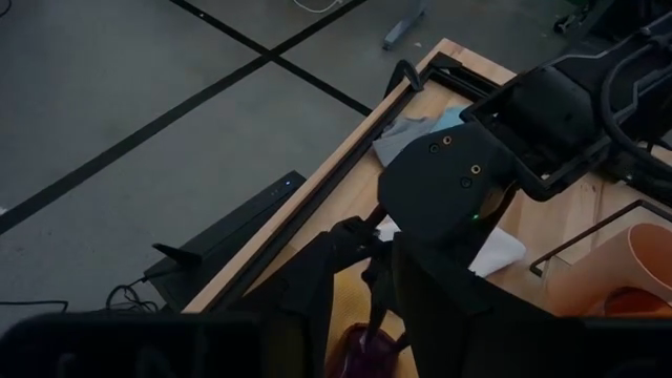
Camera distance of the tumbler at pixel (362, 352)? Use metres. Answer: ~0.335 m
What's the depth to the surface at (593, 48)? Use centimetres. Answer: ~207.0 cm
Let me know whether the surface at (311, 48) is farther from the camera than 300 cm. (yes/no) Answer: no
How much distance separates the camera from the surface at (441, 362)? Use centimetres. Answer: ~7.0 cm
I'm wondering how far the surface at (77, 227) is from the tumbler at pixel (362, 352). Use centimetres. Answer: ~139.1 cm
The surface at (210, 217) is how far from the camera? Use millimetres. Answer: ~1403 mm
